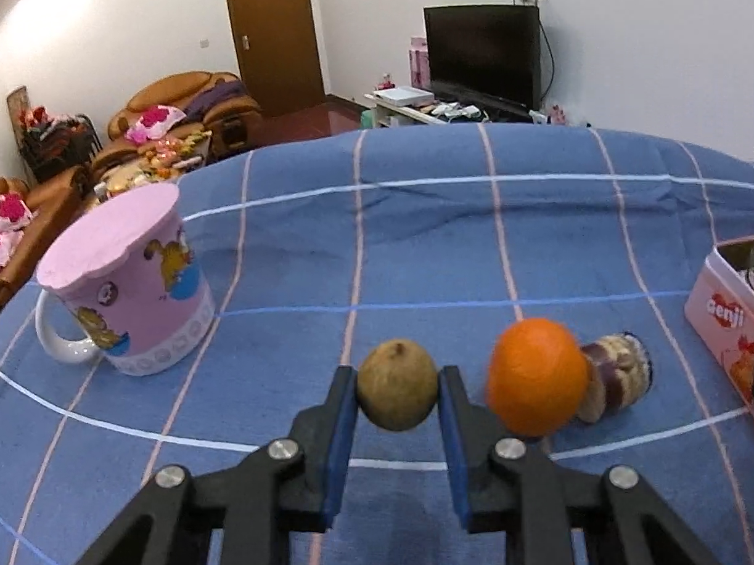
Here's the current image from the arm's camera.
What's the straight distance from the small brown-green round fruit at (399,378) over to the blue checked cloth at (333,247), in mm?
153 mm
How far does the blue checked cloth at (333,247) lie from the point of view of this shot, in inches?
9.6 in
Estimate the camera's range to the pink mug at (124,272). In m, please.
0.148 m
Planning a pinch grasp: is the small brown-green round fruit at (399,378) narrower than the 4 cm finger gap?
Yes
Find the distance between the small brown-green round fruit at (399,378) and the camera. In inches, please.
4.2 in
